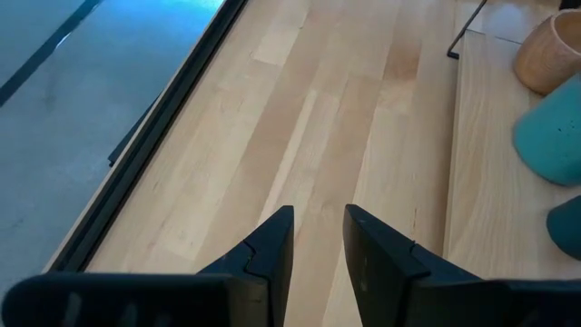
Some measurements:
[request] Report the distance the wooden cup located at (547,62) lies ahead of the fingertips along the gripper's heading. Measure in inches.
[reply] approximately 10.3 inches
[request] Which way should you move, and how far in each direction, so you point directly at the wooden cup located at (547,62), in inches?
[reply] right by 11.2 inches, up by 2.1 inches
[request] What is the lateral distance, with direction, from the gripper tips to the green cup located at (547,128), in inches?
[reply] right by 9.6 inches
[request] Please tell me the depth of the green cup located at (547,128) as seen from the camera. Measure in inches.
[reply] approximately 11.5 inches
